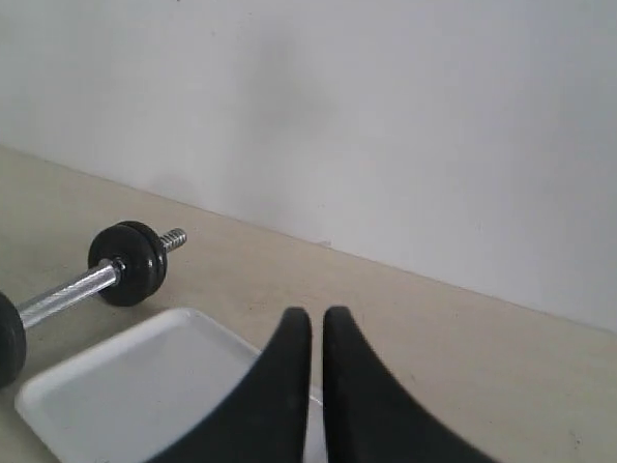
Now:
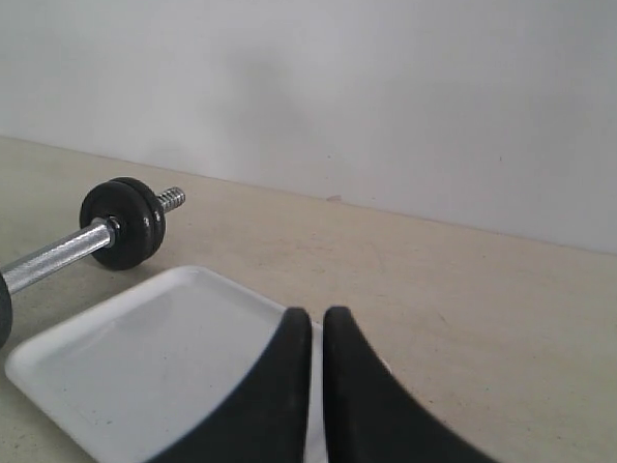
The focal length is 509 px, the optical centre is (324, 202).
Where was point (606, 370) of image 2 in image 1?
[554, 440]
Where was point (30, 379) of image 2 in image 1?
[37, 414]
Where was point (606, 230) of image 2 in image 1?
[571, 299]
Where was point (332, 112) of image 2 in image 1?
[329, 165]
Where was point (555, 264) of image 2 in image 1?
[522, 328]
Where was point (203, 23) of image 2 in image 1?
[216, 72]
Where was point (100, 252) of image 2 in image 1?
[106, 290]
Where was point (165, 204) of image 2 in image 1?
[167, 245]
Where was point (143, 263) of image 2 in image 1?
[144, 301]
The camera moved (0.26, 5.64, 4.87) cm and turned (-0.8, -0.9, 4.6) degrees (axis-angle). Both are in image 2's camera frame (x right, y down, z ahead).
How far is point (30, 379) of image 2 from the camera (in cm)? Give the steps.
Match in image 1: (37, 414)
Lens distortion: small
Corrected for the turn = (37, 414) rotated by (0.8, 0.9, -4.6) degrees = (66, 426)
Shift in y = 426 − 379 = 47 px
Pixels from centre = 426 − 202 = 224 px
Depth = (focal length × move down − pixels from centre × move ahead) / shift = (509 × 5.64 − 224 × 4.87) / 47 = (2870.76 − 1090.88) / 47 = 1779.88 / 47 = 37.9 cm
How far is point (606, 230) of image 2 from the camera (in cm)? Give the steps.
Match in image 1: (571, 299)
Lens distortion: small
Corrected for the turn = (571, 299) rotated by (0.8, 0.9, -4.6) degrees = (587, 272)
Shift in y = 272 − 230 = 42 px
Pixels from centre = 272 − 202 = 70 px
Depth = (focal length × move down − pixels from centre × move ahead) / shift = (509 × 5.64 − 70 × 4.87) / 42 = (2870.76 − 340.9) / 42 = 2529.86 / 42 = 60.2 cm
